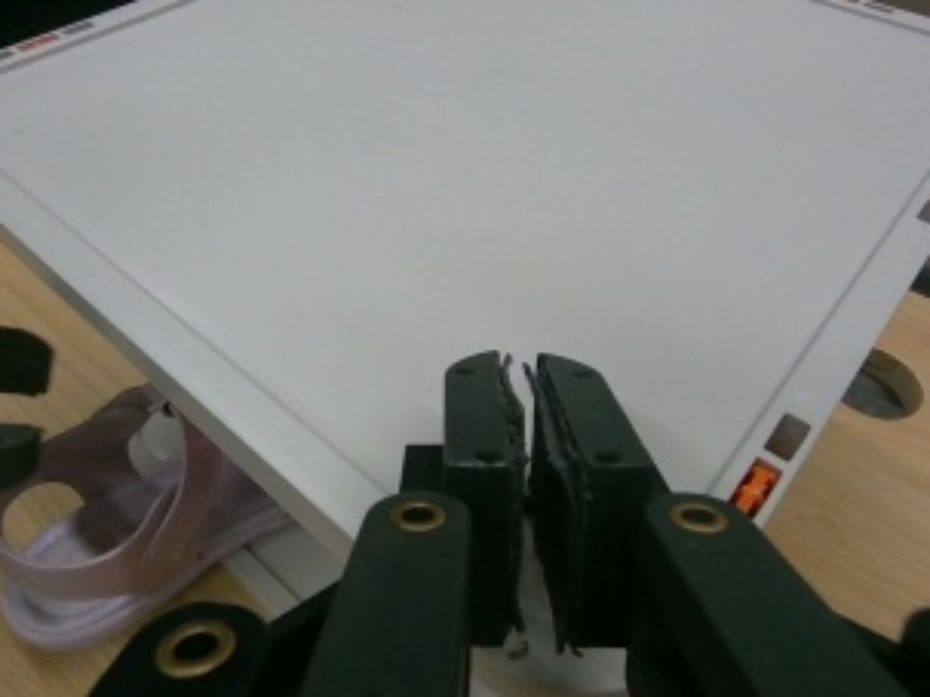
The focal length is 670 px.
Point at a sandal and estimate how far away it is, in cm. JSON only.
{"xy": [173, 511], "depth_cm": 23.9}
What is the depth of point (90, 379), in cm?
33.7
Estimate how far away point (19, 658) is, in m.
0.251
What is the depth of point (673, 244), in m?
0.150
